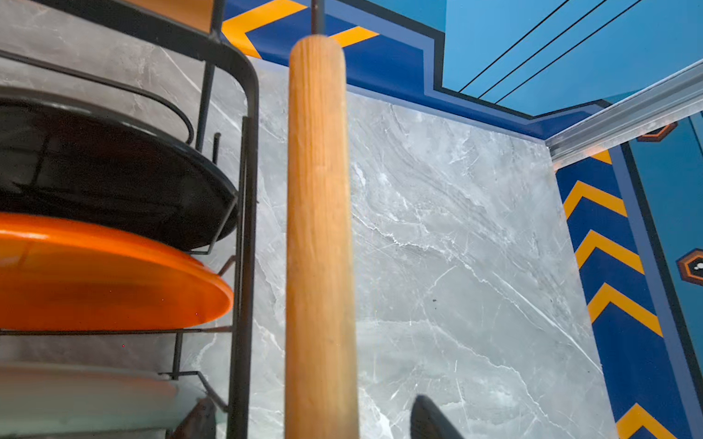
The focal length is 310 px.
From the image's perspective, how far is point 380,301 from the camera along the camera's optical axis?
0.320 meters

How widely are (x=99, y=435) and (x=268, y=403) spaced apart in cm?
11.4

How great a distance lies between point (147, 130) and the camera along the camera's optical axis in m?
0.109

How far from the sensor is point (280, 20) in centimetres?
31.5

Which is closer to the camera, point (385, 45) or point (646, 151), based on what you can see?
point (385, 45)

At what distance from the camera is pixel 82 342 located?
0.187 m

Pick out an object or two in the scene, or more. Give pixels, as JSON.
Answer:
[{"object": "orange plate", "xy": [48, 273]}, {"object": "black plate", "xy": [48, 166]}]

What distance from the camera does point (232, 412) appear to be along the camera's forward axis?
9.7cm

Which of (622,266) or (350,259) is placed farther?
(622,266)

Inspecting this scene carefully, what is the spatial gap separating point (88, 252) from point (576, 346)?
56.1cm

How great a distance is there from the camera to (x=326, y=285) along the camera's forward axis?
0.078 meters

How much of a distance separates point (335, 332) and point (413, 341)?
10.96 inches

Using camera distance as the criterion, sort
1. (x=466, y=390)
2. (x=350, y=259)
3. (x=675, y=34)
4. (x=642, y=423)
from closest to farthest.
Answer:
(x=350, y=259), (x=466, y=390), (x=675, y=34), (x=642, y=423)

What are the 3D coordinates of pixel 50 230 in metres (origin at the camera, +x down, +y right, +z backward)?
(0.003, -0.093, -0.085)

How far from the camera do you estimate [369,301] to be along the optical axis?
0.313 meters

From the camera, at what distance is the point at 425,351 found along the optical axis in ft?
1.088

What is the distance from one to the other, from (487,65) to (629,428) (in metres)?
0.536

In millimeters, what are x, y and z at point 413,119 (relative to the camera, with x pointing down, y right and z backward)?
(-119, 77, -421)
